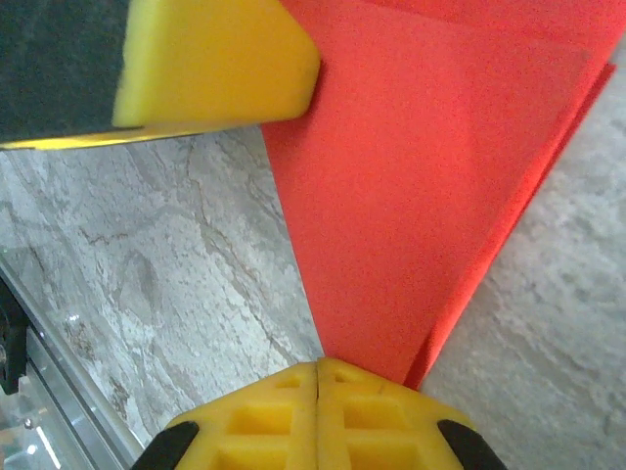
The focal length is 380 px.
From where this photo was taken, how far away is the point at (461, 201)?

6.9cm.

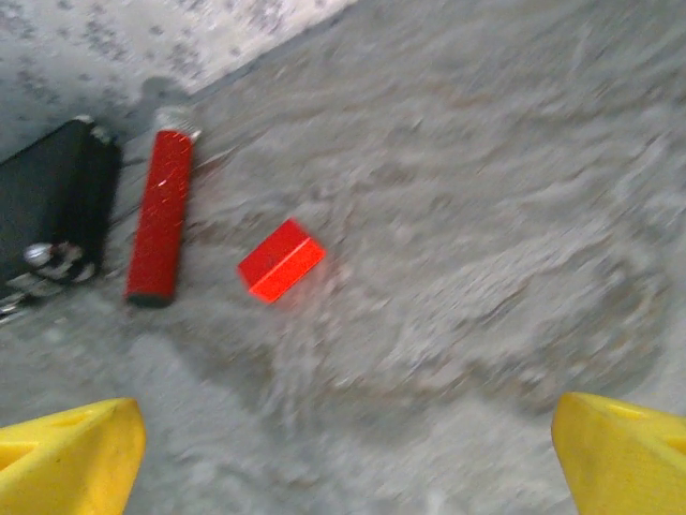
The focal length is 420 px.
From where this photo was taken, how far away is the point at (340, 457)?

26.3cm.

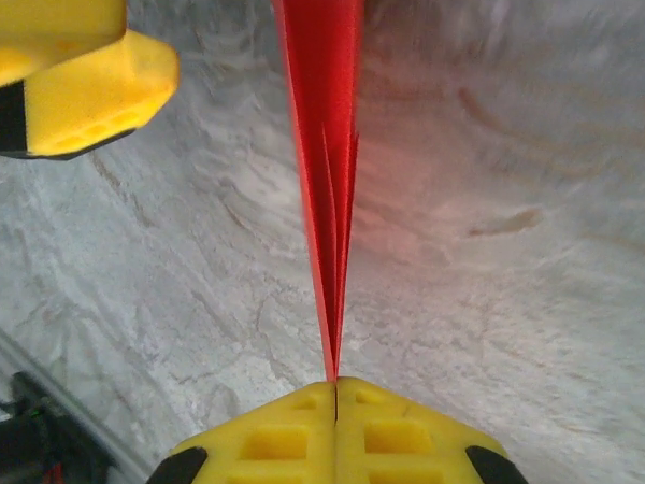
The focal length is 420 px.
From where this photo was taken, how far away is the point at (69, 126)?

15.5cm.

